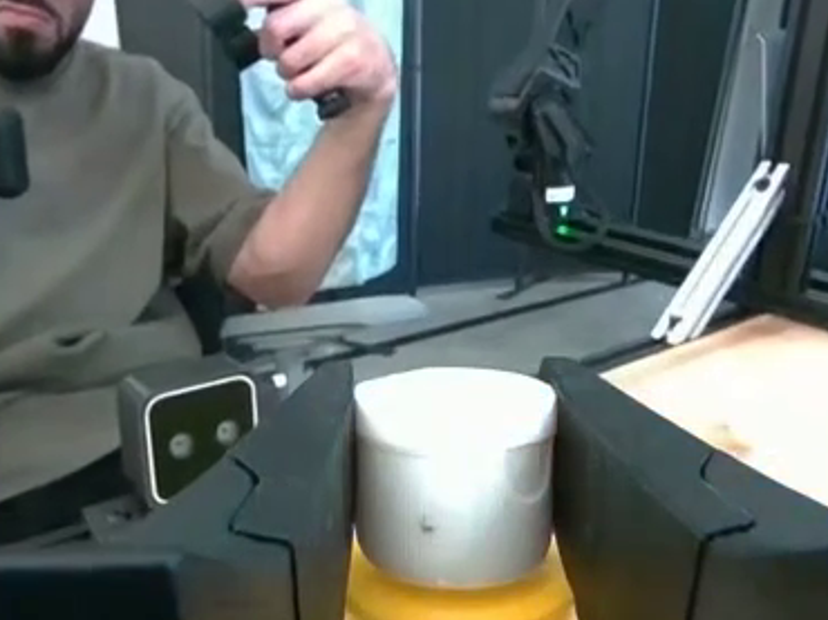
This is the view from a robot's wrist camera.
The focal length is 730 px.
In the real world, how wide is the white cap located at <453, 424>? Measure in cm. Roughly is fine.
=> ~2 cm
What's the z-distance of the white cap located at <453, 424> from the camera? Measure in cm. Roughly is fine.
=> ~9 cm
